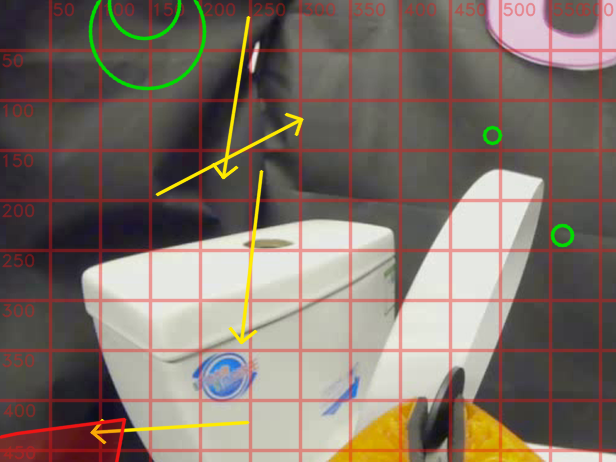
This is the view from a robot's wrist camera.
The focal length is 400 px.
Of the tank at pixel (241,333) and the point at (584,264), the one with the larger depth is the point at (584,264).
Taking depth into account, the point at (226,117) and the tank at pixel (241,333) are 43.4 cm apart.
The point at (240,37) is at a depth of 53.9 cm.
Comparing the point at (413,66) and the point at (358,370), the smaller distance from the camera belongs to the point at (358,370).
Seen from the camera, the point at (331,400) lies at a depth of 33.6 cm.
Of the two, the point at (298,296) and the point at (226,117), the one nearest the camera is the point at (298,296).
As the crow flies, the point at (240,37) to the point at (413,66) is 29.6 cm.
